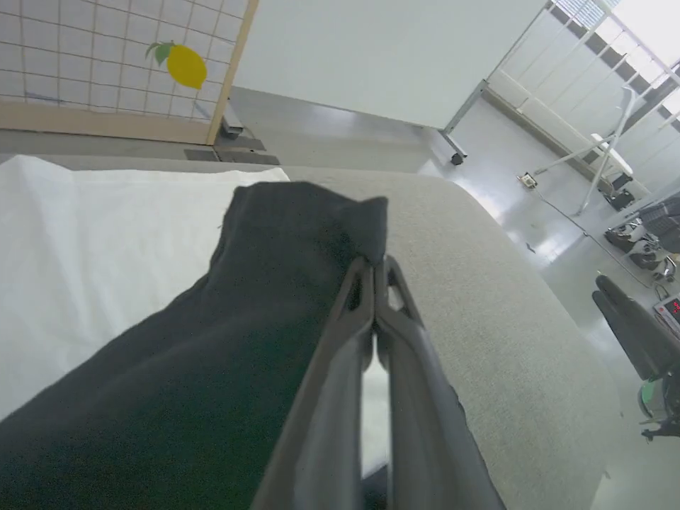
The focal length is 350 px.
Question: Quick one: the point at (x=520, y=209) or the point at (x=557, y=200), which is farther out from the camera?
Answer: the point at (x=557, y=200)

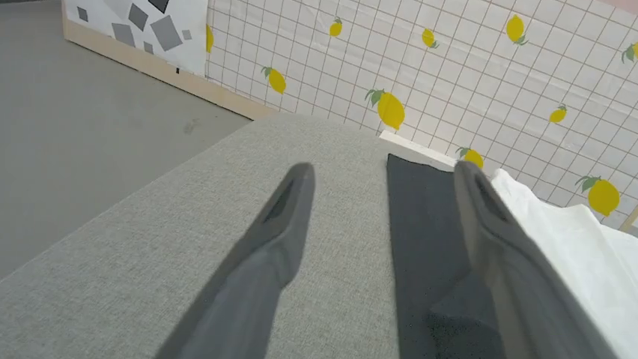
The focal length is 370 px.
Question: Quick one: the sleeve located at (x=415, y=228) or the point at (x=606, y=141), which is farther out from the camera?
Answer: the point at (x=606, y=141)

